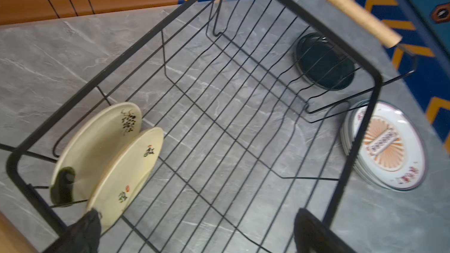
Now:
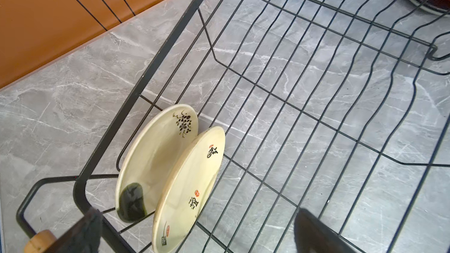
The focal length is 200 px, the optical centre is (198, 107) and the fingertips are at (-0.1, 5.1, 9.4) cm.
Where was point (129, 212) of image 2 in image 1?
[61, 193]
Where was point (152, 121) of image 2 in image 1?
[102, 112]
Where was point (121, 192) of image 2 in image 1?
[59, 171]
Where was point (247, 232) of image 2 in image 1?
[166, 228]
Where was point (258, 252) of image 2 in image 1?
[173, 245]
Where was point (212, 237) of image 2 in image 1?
[134, 230]
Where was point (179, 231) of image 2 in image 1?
[105, 220]
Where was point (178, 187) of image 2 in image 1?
[114, 177]
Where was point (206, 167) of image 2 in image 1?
[141, 166]
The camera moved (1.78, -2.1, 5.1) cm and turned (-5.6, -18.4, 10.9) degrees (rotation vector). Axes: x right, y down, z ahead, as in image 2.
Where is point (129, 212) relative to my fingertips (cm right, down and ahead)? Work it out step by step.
In image 1: (61, 193)
Lens distortion: small
With the camera's turn undone = (61, 193) rotated by (5.6, 18.4, -10.9) degrees = (157, 176)
Shift in y = 176 − 212 = -36 px
Pixels from centre = 176 − 107 = 69 px
Depth = (focal length × move down − pixels from centre × move ahead) ÷ shift = (200 × (-2.1) − 69 × 5.1) ÷ (-36) = (-420 − 351.9) ÷ (-36) = -771.9 ÷ (-36) = 21.4 cm
Right of the camera ≈ -7.3 cm
Down from the camera ≈ 10.5 cm
Offset = (right, down, depth) − fingertips = (-7.3, 10.5, 21.4) − (-0.1, 5.1, 9.4) = (-7.2, 5.4, 12.0) cm
Would the fingertips close on that exact spot? no
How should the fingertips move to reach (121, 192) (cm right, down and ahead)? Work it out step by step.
In image 1: (59, 171)
Lens distortion: small
With the camera's turn undone = (59, 171) rotated by (5.6, 18.4, -10.9) degrees = (151, 158)
Shift in y = 158 − 192 = -34 px
Pixels from centre = 158 − 107 = 51 px
Depth = (focal length × move down − pixels from centre × move ahead) ÷ shift = (200 × (-2.1) − 51 × 5.1) ÷ (-34) = (-420 − 260.1) ÷ (-34) = -680.1 ÷ (-34) = 20.0 cm
Right of the camera ≈ -7.6 cm
Down from the camera ≈ 8.0 cm
Offset = (right, down, depth) − fingertips = (-7.6, 8.0, 20.0) − (-0.1, 5.1, 9.4) = (-7.5, 2.9, 10.6) cm
Would the fingertips close on that exact spot? no
